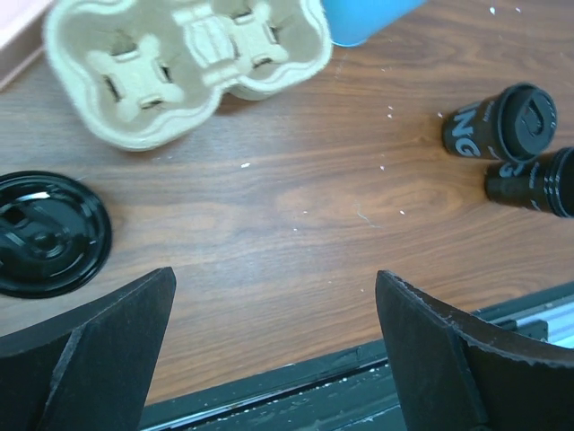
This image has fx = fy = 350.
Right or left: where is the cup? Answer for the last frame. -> right
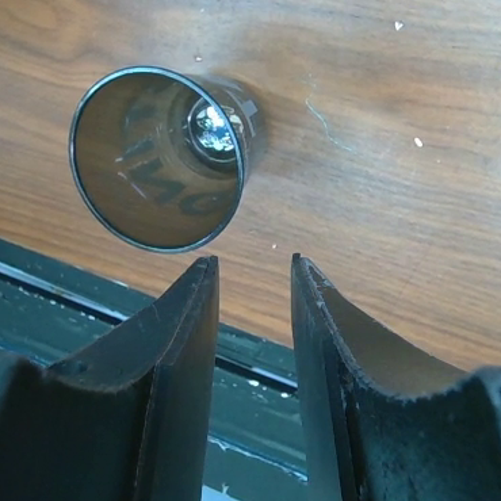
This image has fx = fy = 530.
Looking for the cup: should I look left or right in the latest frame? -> left
